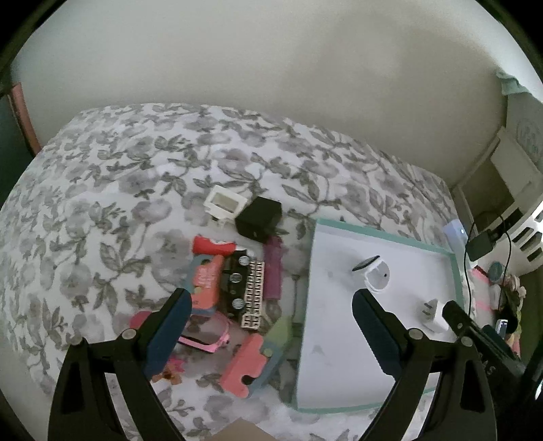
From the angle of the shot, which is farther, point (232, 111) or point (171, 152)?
point (232, 111)

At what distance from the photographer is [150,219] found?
26.3 cm

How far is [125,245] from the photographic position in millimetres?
237

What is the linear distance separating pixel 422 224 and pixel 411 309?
0.18 meters

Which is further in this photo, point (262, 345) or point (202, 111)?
point (202, 111)

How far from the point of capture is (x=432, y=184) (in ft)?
1.37

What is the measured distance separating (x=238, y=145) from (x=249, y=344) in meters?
0.33

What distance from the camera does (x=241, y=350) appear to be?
186 millimetres

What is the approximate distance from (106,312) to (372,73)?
2.147 ft

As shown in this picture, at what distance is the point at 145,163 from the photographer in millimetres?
317

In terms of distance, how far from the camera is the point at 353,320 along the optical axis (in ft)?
0.75

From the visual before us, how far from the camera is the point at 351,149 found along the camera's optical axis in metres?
0.41

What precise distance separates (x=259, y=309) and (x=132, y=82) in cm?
69.2

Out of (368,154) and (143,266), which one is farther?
(368,154)

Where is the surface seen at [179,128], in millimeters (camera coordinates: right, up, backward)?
(-196, 226, -377)

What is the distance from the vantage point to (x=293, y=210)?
301mm

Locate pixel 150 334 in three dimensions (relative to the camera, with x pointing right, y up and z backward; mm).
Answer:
(-48, -41, -67)
